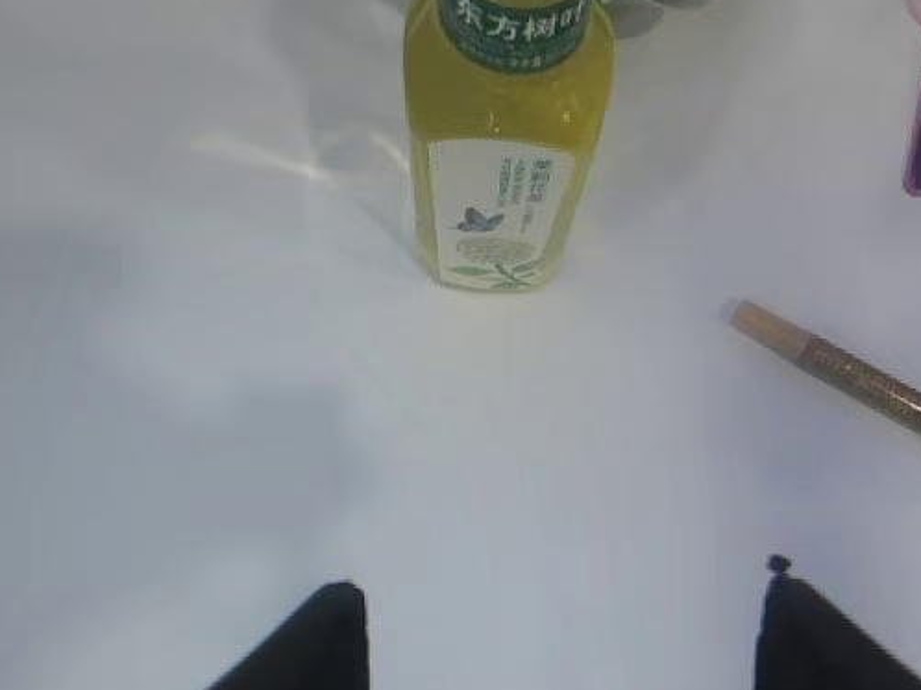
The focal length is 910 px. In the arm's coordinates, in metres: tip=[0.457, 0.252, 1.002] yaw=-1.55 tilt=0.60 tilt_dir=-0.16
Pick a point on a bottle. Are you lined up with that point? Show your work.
Bottle: pixel (511, 71)
Going straight down, the gripper lands at: (479, 620)
Error right in the image: about -0.001 m
Error up in the image: about 0.144 m
Image right, in the arm's axes = (cos(yaw), sin(yaw)) = (cos(-1.55), sin(-1.55)) = (0.021, -1.000)
Image up, in the arm's axes = (-sin(yaw), cos(yaw)) = (1.000, 0.021)
Move = error right * image right + error up * image up = -0.001 * (0.021, -1.000) + 0.144 * (1.000, 0.021) = (0.144, 0.004) m
Goal = tip + move = (0.457, 0.252) + (0.144, 0.004) = (0.601, 0.256) m
Distance to move = sqrt(0.144^2 + 0.004^2) = 0.144 m
Lined up (within 0.02 m)? 0.144 >= 0.02, so no
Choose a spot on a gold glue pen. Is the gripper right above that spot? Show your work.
Gold glue pen: pixel (868, 385)
Going straight down, the gripper lands at: (479, 620)
Error right in the image: about 0.160 m
Error up in the image: about 0.097 m
Image right, in the arm's axes = (cos(yaw), sin(yaw)) = (cos(-1.55), sin(-1.55)) = (0.021, -1.000)
Image up, in the arm's axes = (-sin(yaw), cos(yaw)) = (1.000, 0.021)
Move = error right * image right + error up * image up = 0.160 * (0.021, -1.000) + 0.097 * (1.000, 0.021) = (0.100, -0.158) m
Goal = tip + move = (0.457, 0.252) + (0.100, -0.158) = (0.557, 0.094) m
Distance to move = sqrt(0.100^2 + (-0.158)^2) = 0.187 m
Lined up (within 0.02 m)? 0.187 >= 0.02, so no
